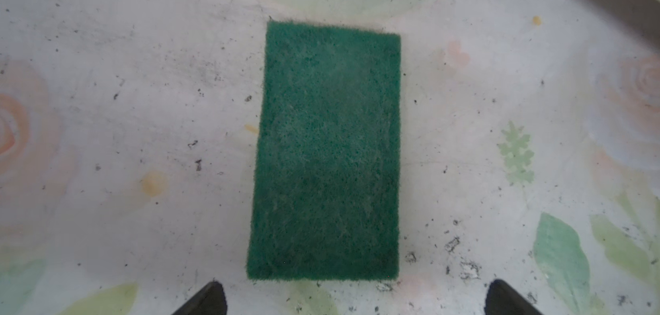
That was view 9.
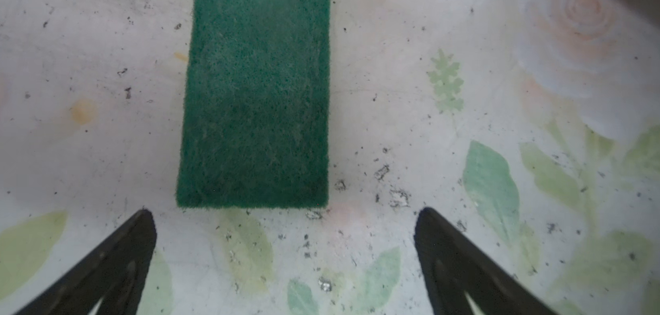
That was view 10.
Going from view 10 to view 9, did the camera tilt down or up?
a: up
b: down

a

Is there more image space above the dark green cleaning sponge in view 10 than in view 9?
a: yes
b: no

b

